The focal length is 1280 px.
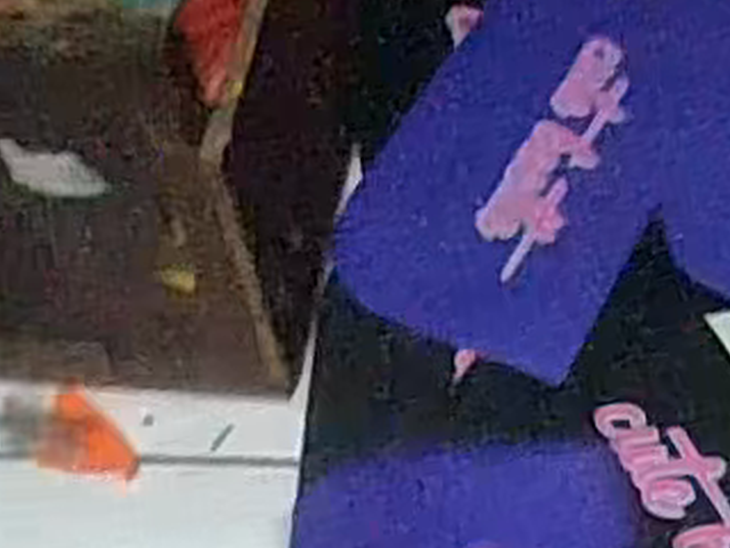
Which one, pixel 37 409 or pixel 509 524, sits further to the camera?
pixel 37 409

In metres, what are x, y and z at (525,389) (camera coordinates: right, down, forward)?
(0.079, 0.056, 0.622)

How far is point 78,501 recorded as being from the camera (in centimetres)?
61.6

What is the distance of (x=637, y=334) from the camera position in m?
0.636

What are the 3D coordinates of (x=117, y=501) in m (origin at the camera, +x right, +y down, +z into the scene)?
(-0.116, 0.107, 0.614)

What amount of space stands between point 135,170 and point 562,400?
0.235m

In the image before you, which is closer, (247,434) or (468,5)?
(247,434)

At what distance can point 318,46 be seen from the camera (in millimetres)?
756

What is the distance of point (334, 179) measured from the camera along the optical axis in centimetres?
71.1

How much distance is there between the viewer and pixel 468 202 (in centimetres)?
69.8

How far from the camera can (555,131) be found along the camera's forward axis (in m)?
0.719

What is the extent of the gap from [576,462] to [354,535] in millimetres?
108

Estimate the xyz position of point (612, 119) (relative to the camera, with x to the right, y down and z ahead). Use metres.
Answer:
(0.140, -0.087, 0.719)

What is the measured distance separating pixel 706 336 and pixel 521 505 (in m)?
0.136

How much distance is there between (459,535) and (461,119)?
0.860ft

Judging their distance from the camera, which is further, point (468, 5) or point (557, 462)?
point (468, 5)

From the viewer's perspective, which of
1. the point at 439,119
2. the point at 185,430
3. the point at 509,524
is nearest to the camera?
the point at 509,524

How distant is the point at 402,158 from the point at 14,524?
28.0 cm

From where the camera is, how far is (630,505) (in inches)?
22.71

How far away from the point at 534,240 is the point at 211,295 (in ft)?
0.642

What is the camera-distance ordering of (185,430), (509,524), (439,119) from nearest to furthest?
(509,524)
(185,430)
(439,119)

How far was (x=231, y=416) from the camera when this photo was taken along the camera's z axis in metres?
0.633

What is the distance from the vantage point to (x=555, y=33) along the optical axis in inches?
30.14
